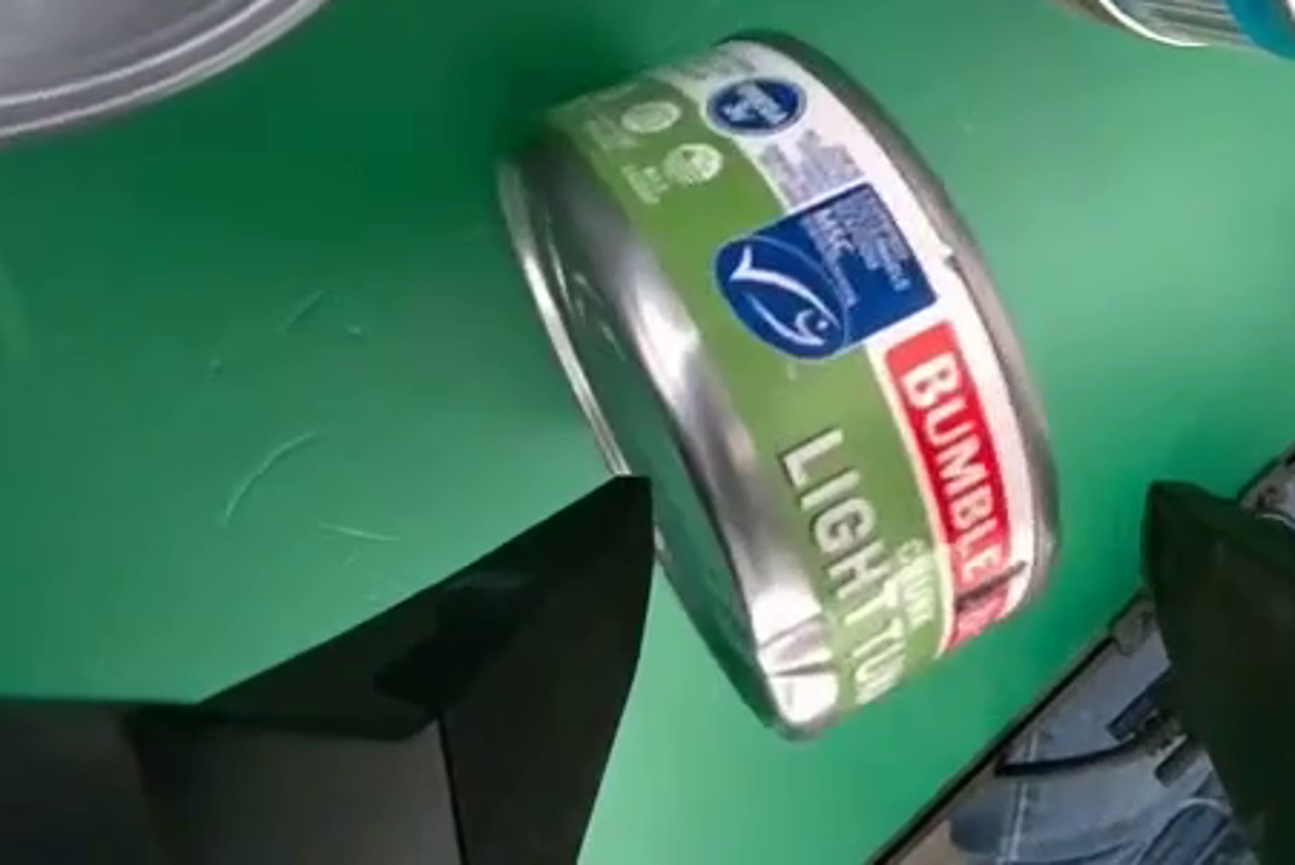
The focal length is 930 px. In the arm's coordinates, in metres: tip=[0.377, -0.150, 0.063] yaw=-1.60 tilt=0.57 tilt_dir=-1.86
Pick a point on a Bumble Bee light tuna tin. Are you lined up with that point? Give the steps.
Bumble Bee light tuna tin: pixel (793, 377)
Where the gripper would land: (872, 519)
Gap right in the image ≈ -0.015 m
Gap up in the image ≈ 0.026 m
Image right, in the arm's axes = (cos(yaw), sin(yaw)) = (cos(-1.60), sin(-1.60)) = (-0.029, -1.000)
Image up, in the arm's axes = (-sin(yaw), cos(yaw)) = (1.000, -0.029)
Move = gap right * image right + gap up * image up = -0.015 * (-0.029, -1.000) + 0.026 * (1.000, -0.029) = (0.026, 0.014) m
Goal = tip + move = (0.377, -0.150) + (0.026, 0.014) = (0.403, -0.136) m
Length of the move = sqrt(0.026^2 + 0.014^2) = 0.030 m
Lined up (within 0.02 m)? 0.030 >= 0.02, so no
